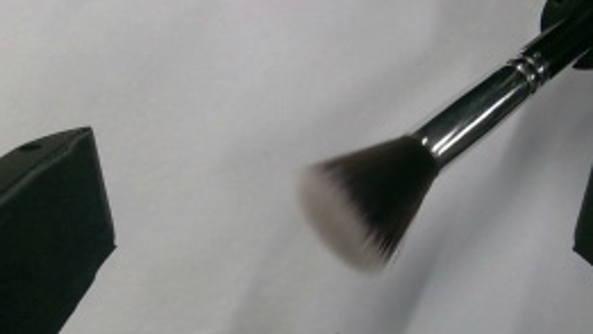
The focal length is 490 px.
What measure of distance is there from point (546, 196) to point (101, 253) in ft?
0.530

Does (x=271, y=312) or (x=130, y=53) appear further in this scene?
(x=130, y=53)

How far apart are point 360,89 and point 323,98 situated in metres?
0.015

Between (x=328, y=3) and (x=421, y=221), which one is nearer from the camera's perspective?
(x=421, y=221)

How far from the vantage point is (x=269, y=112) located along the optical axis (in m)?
0.197

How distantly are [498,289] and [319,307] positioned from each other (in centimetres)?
6.4

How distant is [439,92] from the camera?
20.1 centimetres

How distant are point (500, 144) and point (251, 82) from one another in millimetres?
102

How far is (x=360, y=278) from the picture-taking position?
0.563ft

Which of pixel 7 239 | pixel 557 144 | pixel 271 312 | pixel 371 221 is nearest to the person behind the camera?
pixel 7 239

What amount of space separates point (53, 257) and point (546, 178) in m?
0.174

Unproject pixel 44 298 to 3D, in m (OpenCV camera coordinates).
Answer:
(-0.037, 0.020, 0.073)

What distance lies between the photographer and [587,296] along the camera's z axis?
0.555ft

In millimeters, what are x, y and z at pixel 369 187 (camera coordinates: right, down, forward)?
(18, 5, 119)

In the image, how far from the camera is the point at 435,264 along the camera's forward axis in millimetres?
174

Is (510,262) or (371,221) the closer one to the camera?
(371,221)

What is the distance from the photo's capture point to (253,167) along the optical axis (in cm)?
18.7

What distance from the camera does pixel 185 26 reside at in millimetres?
212

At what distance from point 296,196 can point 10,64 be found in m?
0.127

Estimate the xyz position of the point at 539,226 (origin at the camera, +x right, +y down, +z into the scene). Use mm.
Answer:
(91, 22, 179)

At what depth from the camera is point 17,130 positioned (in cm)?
19.3

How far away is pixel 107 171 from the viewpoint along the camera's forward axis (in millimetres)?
186

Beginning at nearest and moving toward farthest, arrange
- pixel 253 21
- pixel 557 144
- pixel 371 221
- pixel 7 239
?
pixel 7 239 < pixel 371 221 < pixel 557 144 < pixel 253 21
